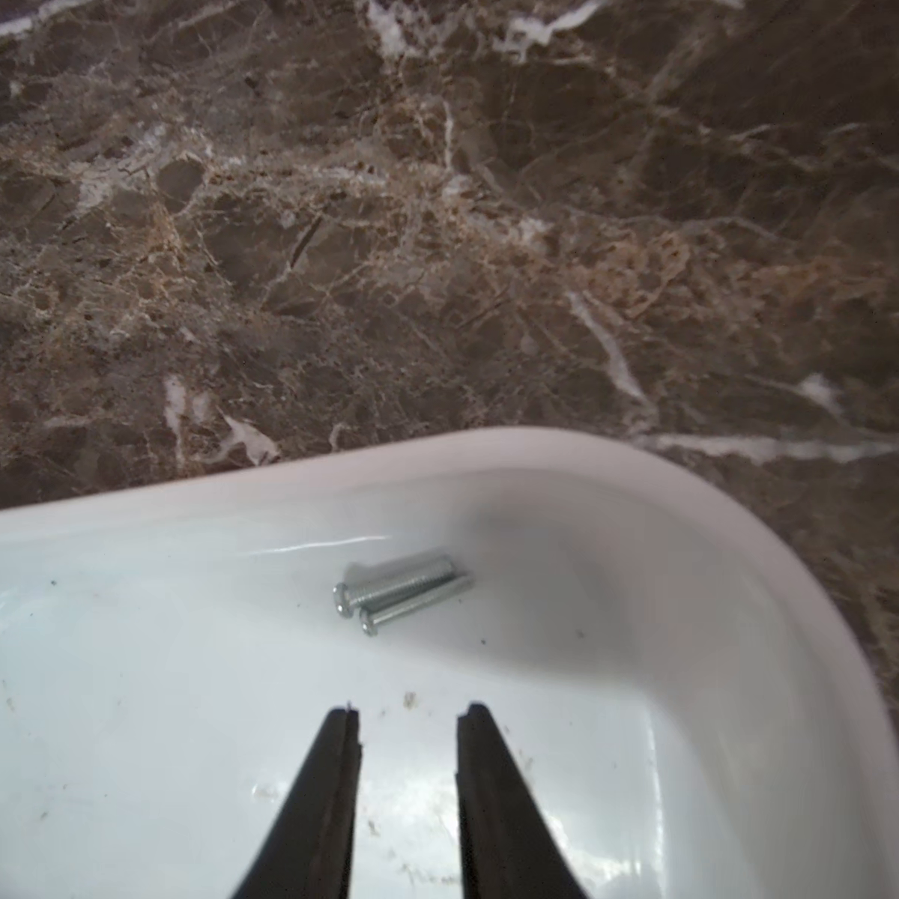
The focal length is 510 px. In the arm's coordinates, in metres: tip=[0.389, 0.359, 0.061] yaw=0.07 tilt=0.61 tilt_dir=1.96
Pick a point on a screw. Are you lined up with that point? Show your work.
Screw: pixel (371, 616)
Where the gripper would land, going straight down: (436, 668)
Error right in the image ~ -0.018 m
Error up in the image ~ 0.012 m
Image right, in the arm's axes = (cos(yaw), sin(yaw)) = (cos(0.07), sin(0.07)) = (0.998, 0.070)
Image up, in the arm's axes = (-sin(yaw), cos(yaw)) = (-0.070, 0.998)
Move = error right * image right + error up * image up = -0.018 * (0.998, 0.070) + 0.012 * (-0.070, 0.998) = (-0.019, 0.011) m
Goal = tip + move = (0.389, 0.359) + (-0.019, 0.011) = (0.370, 0.370) m
Distance to move = sqrt((-0.019)**2 + 0.011**2) = 0.022 m
Lined up (within 0.02 m)? 0.022 >= 0.02, so no
